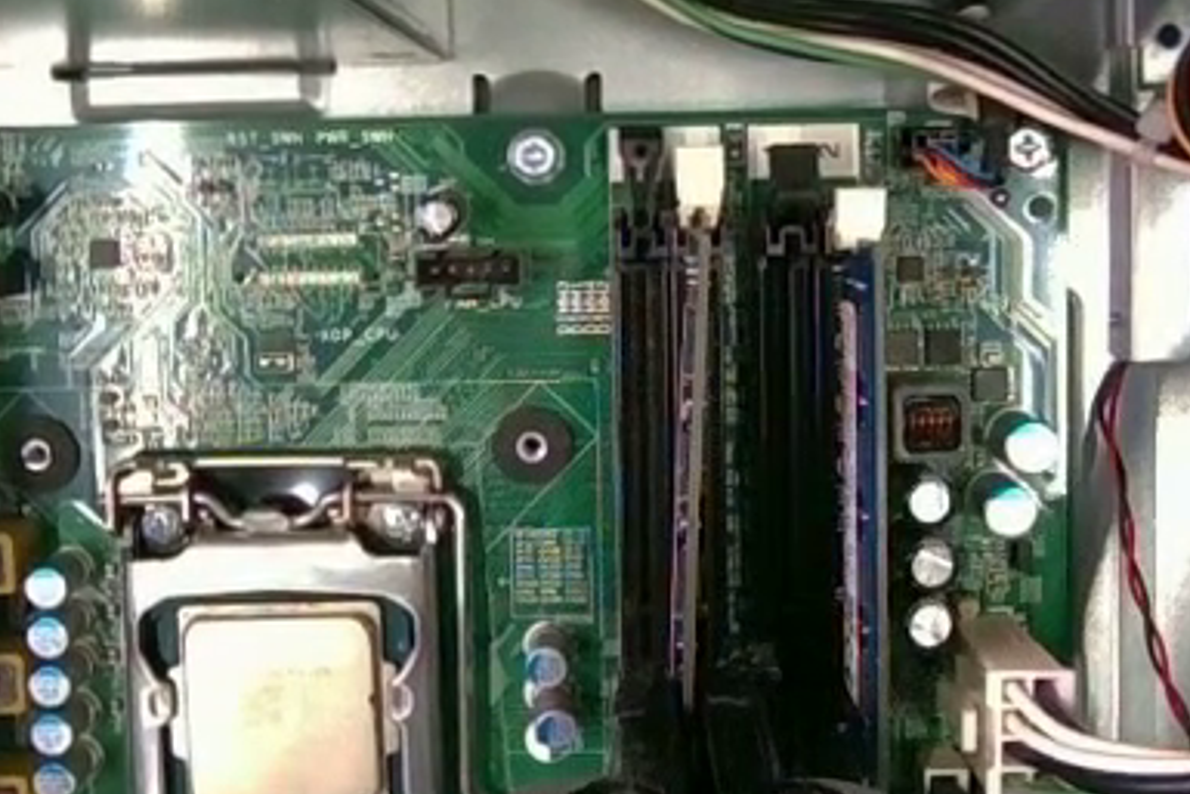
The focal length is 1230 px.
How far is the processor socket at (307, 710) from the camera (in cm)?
18.1
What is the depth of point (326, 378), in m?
0.184
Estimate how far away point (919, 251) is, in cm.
18.3
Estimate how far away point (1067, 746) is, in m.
0.155
